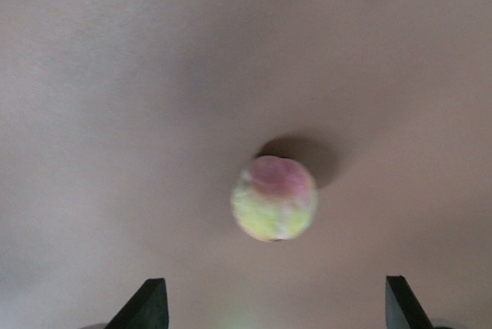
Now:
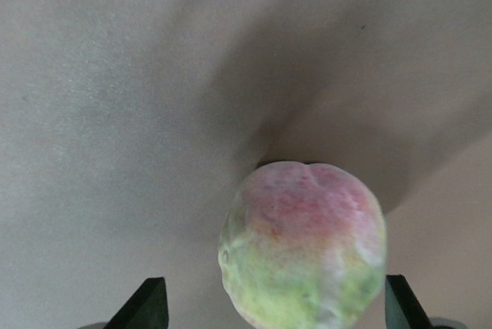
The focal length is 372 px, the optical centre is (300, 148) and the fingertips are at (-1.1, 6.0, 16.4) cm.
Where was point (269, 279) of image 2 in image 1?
[256, 211]
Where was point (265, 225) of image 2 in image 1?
[256, 187]
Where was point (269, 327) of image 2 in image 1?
[254, 233]
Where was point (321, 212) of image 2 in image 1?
[282, 184]
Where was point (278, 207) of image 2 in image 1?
[263, 180]
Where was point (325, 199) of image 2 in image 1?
[285, 178]
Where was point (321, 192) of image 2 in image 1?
[283, 174]
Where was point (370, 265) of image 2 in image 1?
[303, 210]
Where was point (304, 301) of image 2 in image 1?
[271, 223]
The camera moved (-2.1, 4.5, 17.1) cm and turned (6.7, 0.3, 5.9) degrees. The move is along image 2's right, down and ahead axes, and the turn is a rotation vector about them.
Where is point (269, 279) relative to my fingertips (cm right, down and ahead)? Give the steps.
Same point in image 1: (256, 211)
Lens distortion: small, but the shift is too small to rely on once the turn is undone
Estimated depth ~ 16.0 cm
Right of the camera = (x - centre x) * depth / focal length = (269 - 300) * 16.0 / 372 = -1.3 cm
Down from the camera = (y - centre y) * depth / focal length = (279 - 148) * 16.0 / 372 = 5.6 cm
From the fingertips = (right, down, depth) - fingertips = (-1.3, 5.6, 16.0) - (-1.1, 6.0, 16.4) = (-0.2, -0.4, -0.4) cm
Between the fingers? yes
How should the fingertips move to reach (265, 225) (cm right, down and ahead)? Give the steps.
Same point in image 1: (256, 187)
Lens distortion: small, but the shift is too small to rely on once the turn is undone
Estimated depth ~ 16.5 cm
Right of the camera = (x - centre x) * depth / focal length = (265 - 300) * 16.5 / 372 = -1.6 cm
Down from the camera = (y - centre y) * depth / focal length = (225 - 148) * 16.5 / 372 = 3.4 cm
From the fingertips = (right, down, depth) - fingertips = (-1.6, 3.4, 16.5) - (-1.1, 6.0, 16.4) = (-0.5, -2.6, 0.1) cm
Between the fingers? no
